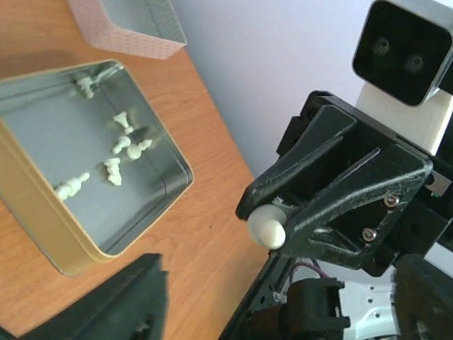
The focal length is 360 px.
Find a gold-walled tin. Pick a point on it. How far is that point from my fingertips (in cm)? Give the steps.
Where the fingertips would meet: pixel (280, 277), depth ≈ 9.5 cm
Gold-walled tin: pixel (29, 209), depth ≈ 30.9 cm
Ahead = object depth - fingertip depth = 30.9 - 9.5 = 21.4 cm
Right of the fingertips ≈ -21.4 cm
Down from the fingertips ≈ 2.1 cm
Straight-line distance = sqrt(ahead^2 + right^2 + down^2) = sqrt(21.4^2 + (-21.4)^2 + 2.1^2) = 30.3 cm
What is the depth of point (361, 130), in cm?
18.4
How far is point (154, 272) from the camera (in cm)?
8.8
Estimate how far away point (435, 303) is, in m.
0.07
